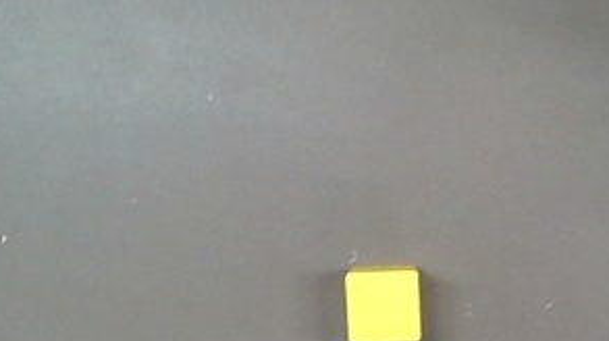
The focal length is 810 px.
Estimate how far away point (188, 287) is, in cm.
60.6
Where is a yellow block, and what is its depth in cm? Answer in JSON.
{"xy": [381, 292], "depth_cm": 55.6}
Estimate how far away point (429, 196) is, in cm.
59.1
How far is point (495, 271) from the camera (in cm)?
59.4
